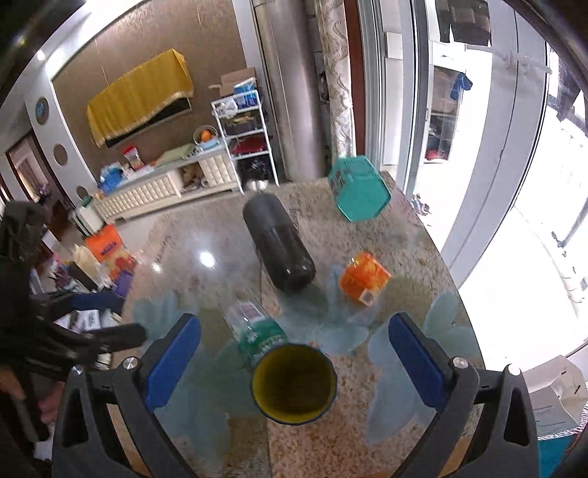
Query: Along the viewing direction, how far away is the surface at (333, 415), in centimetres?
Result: 22.6 cm
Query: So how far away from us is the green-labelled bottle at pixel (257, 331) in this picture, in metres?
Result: 0.254 m
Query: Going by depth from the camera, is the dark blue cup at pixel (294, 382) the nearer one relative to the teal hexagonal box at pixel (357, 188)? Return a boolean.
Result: True
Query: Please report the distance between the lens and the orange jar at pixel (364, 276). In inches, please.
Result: 11.2 in
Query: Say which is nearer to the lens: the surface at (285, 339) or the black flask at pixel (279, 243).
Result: The surface at (285, 339)
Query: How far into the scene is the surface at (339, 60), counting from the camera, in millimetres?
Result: 959 mm
